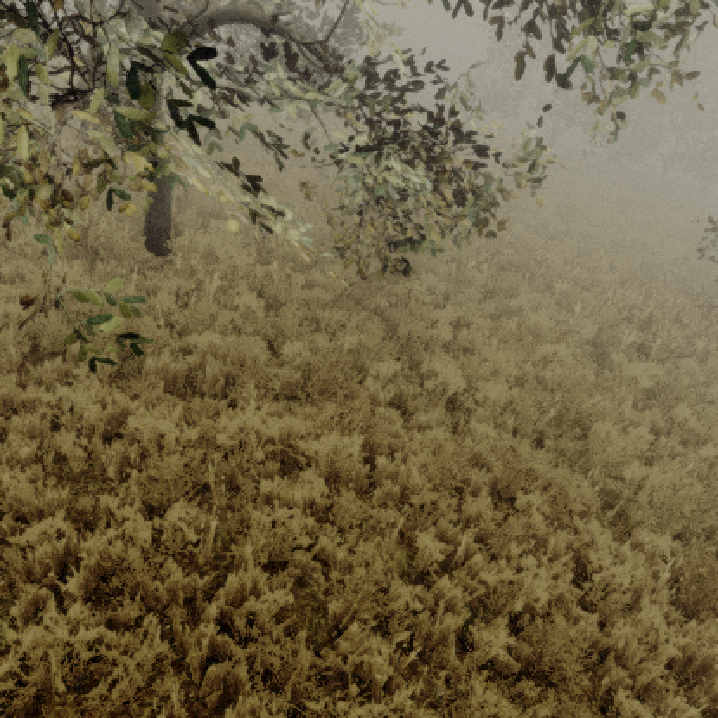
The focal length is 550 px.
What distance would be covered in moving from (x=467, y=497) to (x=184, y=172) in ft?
12.8

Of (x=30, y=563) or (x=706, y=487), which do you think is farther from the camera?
(x=706, y=487)

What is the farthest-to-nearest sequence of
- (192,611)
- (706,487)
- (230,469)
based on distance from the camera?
(706,487), (230,469), (192,611)

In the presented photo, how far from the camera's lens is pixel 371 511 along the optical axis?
537 cm

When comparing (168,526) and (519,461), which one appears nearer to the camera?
(168,526)

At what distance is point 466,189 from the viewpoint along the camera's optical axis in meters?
7.70

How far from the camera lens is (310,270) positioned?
9.87 meters

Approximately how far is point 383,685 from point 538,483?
8.63 ft

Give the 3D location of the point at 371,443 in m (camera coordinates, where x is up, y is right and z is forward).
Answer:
(-0.95, 0.13, 5.99)

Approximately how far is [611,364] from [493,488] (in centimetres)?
451

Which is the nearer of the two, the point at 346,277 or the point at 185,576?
the point at 185,576

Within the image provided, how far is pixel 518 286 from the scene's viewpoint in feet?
36.7

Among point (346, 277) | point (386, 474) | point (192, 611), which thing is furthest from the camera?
point (346, 277)

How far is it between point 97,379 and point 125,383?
73cm

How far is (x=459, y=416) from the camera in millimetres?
7287

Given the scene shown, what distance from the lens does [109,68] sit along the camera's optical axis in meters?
3.35

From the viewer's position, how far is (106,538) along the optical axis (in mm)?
3959

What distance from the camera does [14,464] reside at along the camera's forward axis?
4681 mm

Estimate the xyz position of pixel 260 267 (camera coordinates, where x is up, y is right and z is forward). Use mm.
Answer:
(1415, -1573, 8993)

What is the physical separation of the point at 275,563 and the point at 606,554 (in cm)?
312

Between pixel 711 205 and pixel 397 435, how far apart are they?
114 feet

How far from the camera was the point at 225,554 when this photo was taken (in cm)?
455
